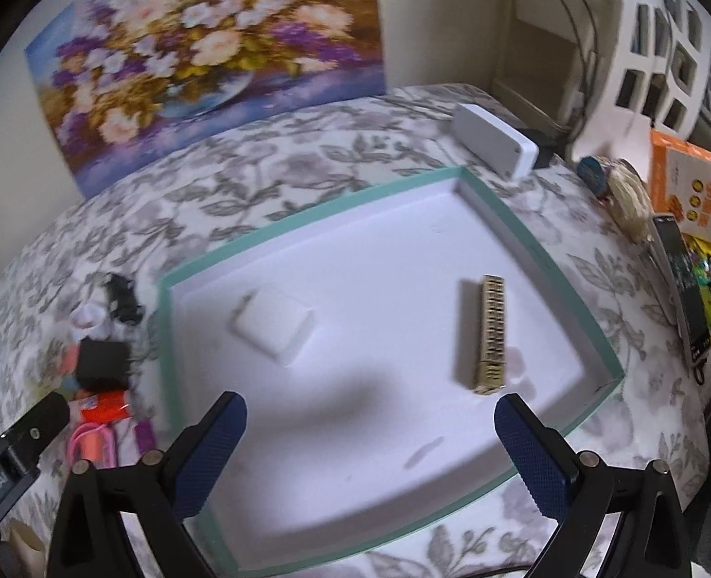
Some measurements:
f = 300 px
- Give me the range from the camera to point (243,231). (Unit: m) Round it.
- Its depth is about 0.28 m.
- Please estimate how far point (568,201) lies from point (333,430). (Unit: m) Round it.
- It's about 0.34 m.
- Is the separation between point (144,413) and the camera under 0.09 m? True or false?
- False
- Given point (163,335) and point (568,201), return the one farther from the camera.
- Point (568,201) sits farther back.
